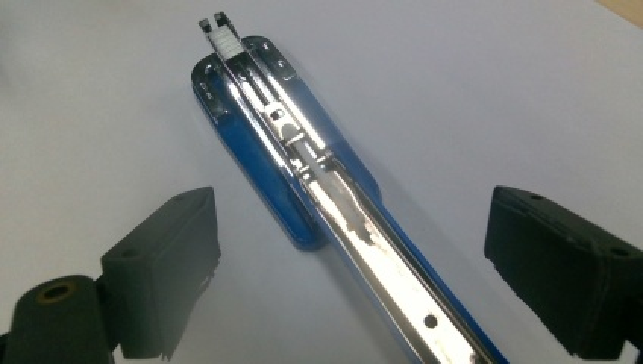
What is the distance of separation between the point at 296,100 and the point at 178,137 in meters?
0.073

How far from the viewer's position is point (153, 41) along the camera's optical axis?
0.224 meters

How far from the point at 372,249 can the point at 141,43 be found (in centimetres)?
21.4

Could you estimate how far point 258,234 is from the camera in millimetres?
159

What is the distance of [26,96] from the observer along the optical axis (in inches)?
8.41

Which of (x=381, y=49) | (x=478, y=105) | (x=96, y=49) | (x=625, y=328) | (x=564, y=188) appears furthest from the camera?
(x=96, y=49)

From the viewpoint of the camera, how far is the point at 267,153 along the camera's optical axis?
15.9 cm

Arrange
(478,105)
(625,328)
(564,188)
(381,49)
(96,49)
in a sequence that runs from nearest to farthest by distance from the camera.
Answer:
(625,328) → (564,188) → (478,105) → (381,49) → (96,49)

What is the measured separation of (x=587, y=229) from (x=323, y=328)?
0.338ft

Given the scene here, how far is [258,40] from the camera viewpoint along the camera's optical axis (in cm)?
19.1

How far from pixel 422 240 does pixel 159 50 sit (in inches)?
8.06

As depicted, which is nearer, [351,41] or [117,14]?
[351,41]

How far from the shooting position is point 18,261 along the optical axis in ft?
0.541

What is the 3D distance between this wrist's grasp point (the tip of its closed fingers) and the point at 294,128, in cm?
5.2

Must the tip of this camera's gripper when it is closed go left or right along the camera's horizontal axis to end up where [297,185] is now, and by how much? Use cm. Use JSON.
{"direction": "left", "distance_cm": 1.8}

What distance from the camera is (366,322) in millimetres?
138

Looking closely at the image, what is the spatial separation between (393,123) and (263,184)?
3.03 inches

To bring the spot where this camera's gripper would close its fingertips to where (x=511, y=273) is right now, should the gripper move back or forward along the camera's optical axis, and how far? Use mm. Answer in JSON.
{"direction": "back", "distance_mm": 28}

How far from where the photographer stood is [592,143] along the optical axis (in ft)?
0.529

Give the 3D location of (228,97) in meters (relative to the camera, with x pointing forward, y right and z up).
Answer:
(0.172, -0.048, 0.045)

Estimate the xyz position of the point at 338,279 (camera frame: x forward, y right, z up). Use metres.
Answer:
(0.146, 0.008, -0.043)

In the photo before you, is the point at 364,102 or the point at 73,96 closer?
the point at 364,102

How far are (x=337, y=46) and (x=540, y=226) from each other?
0.552ft

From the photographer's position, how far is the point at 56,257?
16.4 cm

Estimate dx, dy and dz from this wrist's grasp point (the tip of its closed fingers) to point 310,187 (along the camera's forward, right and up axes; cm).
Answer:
(2.0, -1.3, 0.6)

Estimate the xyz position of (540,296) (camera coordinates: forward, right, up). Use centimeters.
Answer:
(7.4, 5.0, -2.6)

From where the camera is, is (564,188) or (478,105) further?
(478,105)
